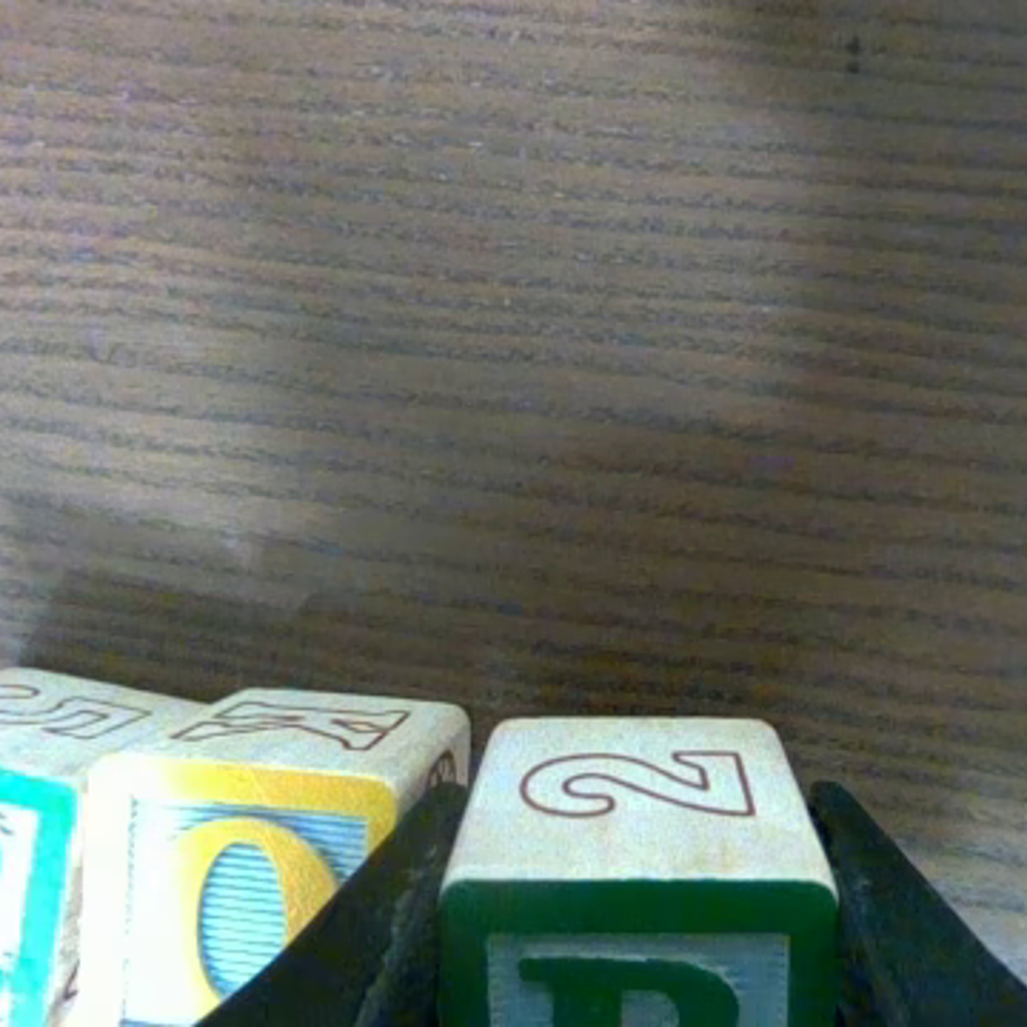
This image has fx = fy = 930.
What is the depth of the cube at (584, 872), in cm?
7.1
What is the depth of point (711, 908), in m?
0.069
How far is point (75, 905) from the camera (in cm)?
8.7
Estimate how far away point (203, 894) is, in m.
0.086
